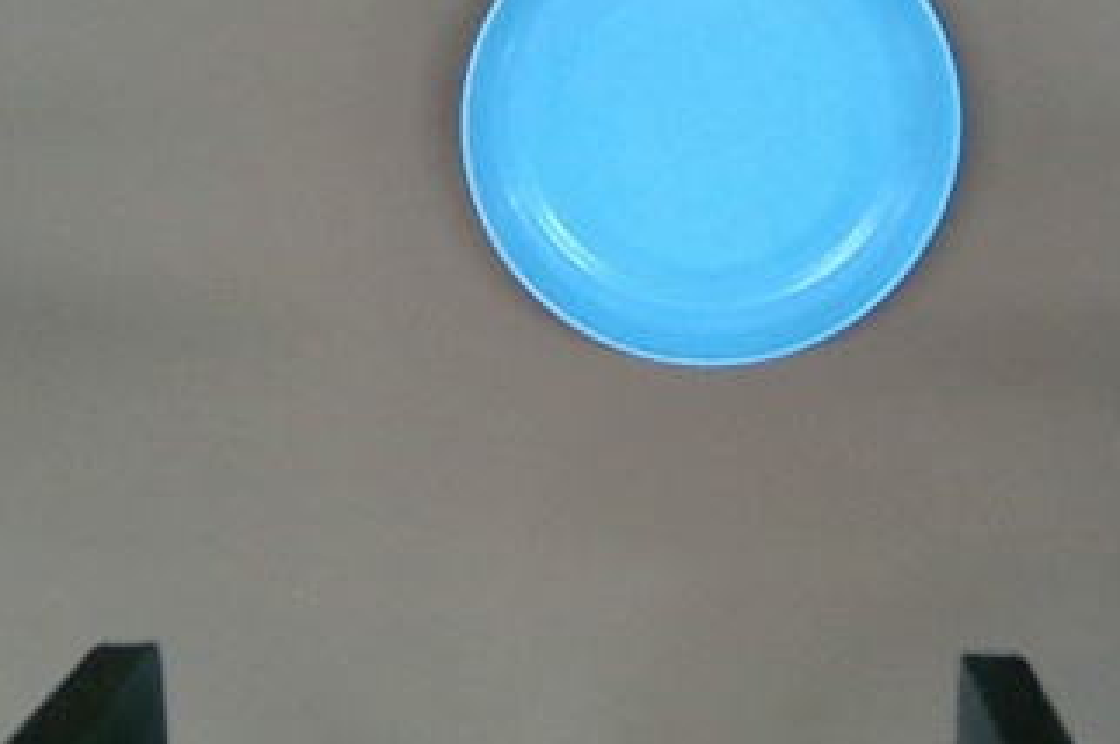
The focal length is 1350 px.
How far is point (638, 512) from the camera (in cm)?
61.5
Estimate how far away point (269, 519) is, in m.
0.620
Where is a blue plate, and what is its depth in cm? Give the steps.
Pixel: (711, 106)
Edges: (464, 123), (958, 123)
Size in the image = 958 - 464 = 494 px
Actual size ≈ 19.9 cm
Distance from the camera = focal length · actual size / size in the image = 1350 · 19.9 / 494 = 54.4 cm
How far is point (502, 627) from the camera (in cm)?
63.4
